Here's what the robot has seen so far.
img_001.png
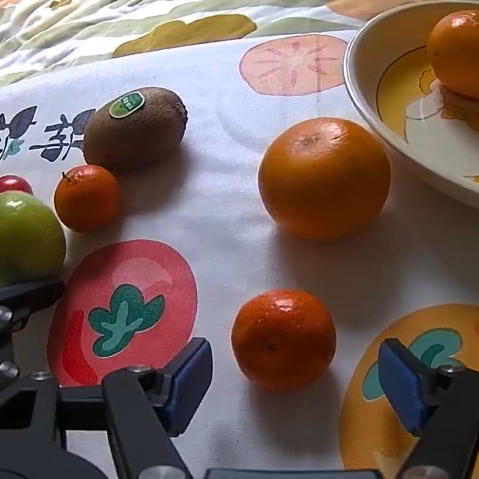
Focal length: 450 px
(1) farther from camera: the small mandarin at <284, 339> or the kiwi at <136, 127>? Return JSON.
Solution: {"value": "kiwi"}
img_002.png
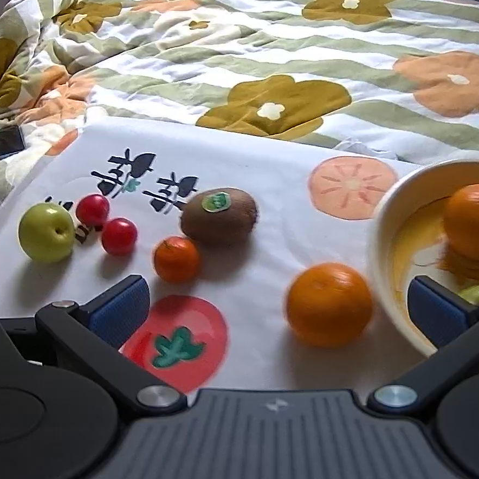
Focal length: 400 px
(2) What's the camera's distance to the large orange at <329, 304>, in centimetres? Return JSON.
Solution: {"value_cm": 24}
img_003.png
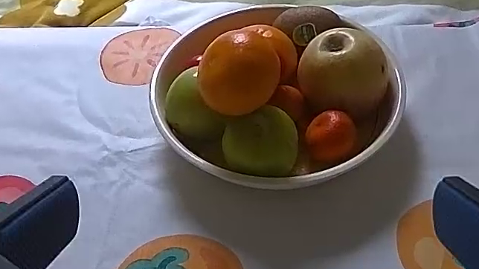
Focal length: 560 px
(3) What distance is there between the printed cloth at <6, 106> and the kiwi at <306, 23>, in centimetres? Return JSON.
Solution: {"value_cm": 28}
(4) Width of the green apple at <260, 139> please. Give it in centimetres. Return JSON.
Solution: {"value_cm": 5}
